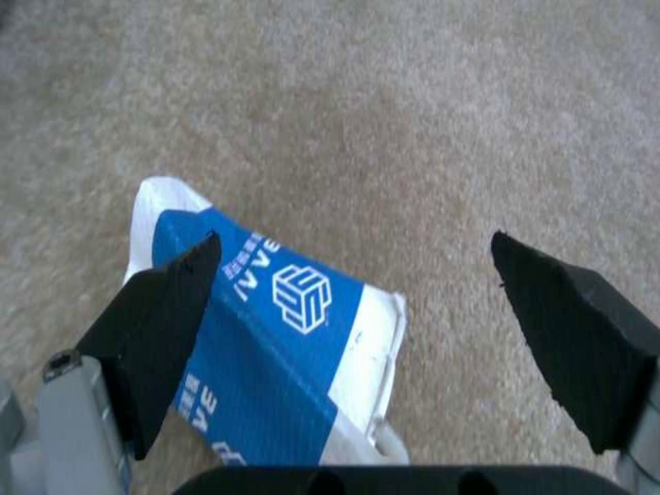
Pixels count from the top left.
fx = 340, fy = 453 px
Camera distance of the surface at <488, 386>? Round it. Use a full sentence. Looking through the camera, the surface at <488, 386> is about 19 cm away.
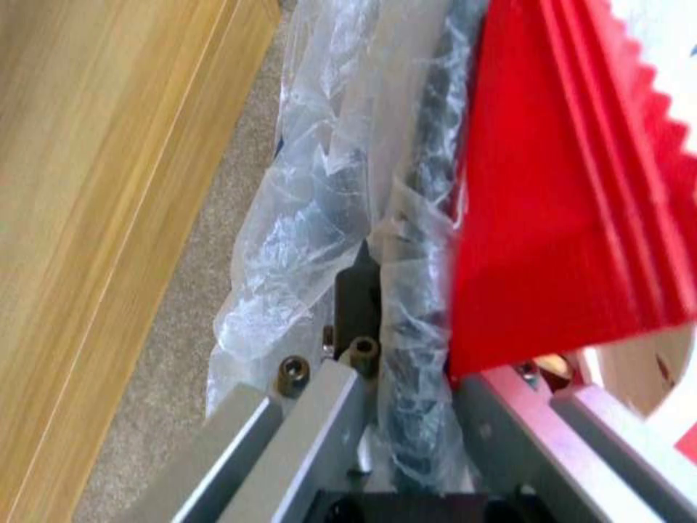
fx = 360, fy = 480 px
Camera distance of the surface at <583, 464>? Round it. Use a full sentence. Looking through the camera, the surface at <583, 464> is about 7 cm away.
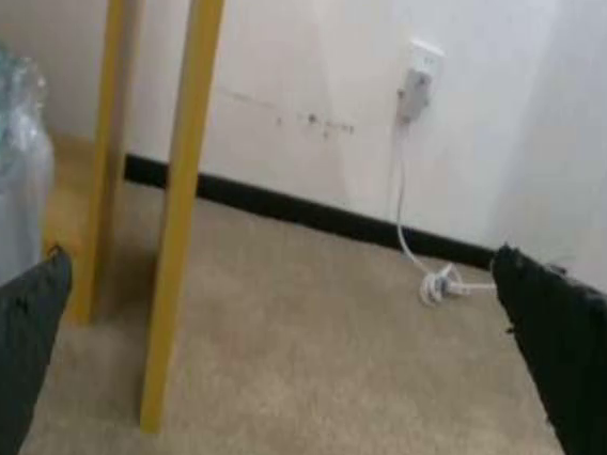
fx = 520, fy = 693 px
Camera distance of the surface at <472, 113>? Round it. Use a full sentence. Looking through the camera, the surface at <472, 113> is about 124 cm away.
